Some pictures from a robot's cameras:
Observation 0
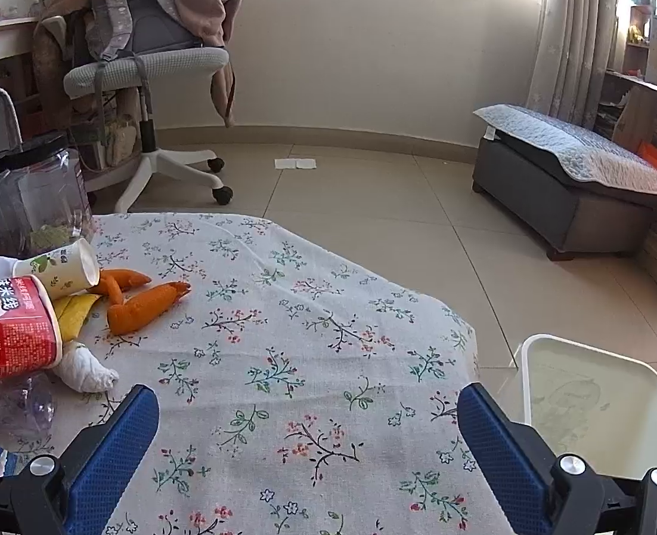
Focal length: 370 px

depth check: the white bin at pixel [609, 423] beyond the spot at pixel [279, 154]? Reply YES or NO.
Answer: NO
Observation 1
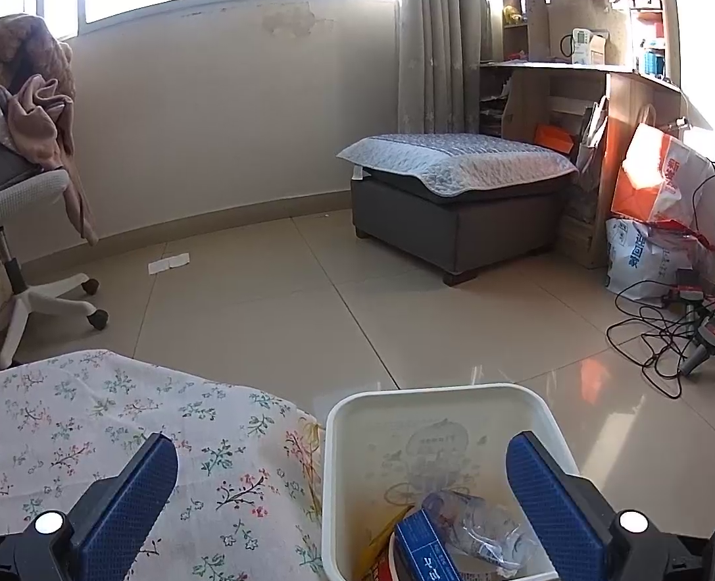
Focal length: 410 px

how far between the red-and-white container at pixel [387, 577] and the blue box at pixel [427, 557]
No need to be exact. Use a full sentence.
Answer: The estimated distance from the blue box at pixel [427, 557] to the red-and-white container at pixel [387, 577] is 49 millimeters.
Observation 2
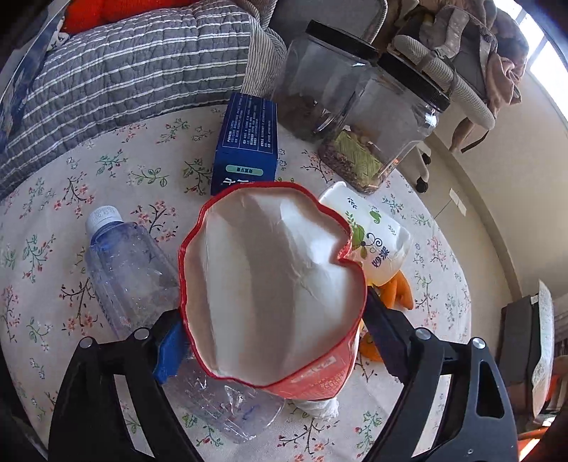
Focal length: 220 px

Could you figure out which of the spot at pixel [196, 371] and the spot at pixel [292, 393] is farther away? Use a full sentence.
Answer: Checking the spot at pixel [196, 371] against the spot at pixel [292, 393], the farther from the camera turns out to be the spot at pixel [196, 371].
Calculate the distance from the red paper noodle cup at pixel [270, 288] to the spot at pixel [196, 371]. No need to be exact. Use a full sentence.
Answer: The actual distance between the red paper noodle cup at pixel [270, 288] and the spot at pixel [196, 371] is close to 107 millimeters.
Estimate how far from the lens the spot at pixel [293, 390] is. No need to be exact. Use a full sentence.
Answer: Along the camera's viewing axis, the spot at pixel [293, 390] is 67 millimeters out.
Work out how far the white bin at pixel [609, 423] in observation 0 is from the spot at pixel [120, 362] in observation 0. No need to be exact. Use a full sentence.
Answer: The straight-line distance between the white bin at pixel [609, 423] in observation 0 and the spot at pixel [120, 362] in observation 0 is 554 millimeters.
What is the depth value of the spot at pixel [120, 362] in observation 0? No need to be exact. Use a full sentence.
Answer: The z-distance from the camera to the spot at pixel [120, 362] in observation 0 is 269 millimeters.
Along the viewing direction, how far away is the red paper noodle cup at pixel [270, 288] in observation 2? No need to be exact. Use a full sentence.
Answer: Looking through the camera, the red paper noodle cup at pixel [270, 288] in observation 2 is about 74 millimeters away.
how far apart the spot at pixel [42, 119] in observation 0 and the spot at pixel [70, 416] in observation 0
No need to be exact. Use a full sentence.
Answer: The straight-line distance between the spot at pixel [42, 119] in observation 0 and the spot at pixel [70, 416] in observation 0 is 1440 millimeters.
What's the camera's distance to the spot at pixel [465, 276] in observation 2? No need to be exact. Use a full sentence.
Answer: The spot at pixel [465, 276] in observation 2 sits 699 millimeters from the camera.
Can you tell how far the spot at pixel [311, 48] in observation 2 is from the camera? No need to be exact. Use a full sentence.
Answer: From where the picture was taken, the spot at pixel [311, 48] in observation 2 is about 178 millimeters away.
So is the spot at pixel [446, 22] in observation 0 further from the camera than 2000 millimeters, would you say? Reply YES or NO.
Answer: NO
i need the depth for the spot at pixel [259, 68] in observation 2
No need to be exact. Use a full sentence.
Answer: From the lens, the spot at pixel [259, 68] in observation 2 is about 228 millimeters away.
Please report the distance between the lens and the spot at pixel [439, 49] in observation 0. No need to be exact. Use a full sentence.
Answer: From where the picture was taken, the spot at pixel [439, 49] in observation 0 is about 1440 millimeters away.
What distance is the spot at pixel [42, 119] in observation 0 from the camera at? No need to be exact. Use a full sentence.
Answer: The depth of the spot at pixel [42, 119] in observation 0 is 1045 millimeters.
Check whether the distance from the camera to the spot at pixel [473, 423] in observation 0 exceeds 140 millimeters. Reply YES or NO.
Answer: NO
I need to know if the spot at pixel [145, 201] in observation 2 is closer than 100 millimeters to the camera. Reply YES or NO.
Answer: NO
